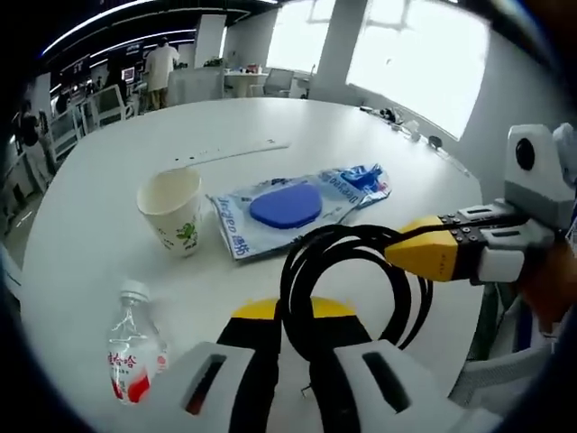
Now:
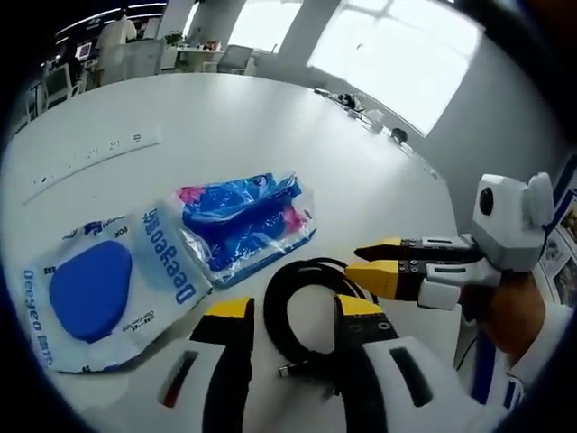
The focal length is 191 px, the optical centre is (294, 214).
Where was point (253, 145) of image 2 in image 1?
[344, 152]
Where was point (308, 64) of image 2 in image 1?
[347, 82]
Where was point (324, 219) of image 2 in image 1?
[392, 189]
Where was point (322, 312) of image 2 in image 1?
[400, 224]
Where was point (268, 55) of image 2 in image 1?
[308, 76]
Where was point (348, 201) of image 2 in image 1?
[402, 183]
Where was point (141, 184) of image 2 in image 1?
[294, 166]
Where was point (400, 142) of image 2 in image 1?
[437, 147]
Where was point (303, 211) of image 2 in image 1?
[382, 183]
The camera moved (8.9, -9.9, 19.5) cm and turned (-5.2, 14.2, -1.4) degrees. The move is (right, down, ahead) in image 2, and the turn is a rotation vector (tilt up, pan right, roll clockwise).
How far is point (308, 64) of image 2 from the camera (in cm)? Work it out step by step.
Same point in image 1: (347, 82)
Lens distortion: too large to triangulate
Estimated depth: about 194.2 cm
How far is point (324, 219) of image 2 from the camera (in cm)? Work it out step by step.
Same point in image 1: (392, 189)
Lens distortion: too large to triangulate
Estimated depth: about 24.7 cm
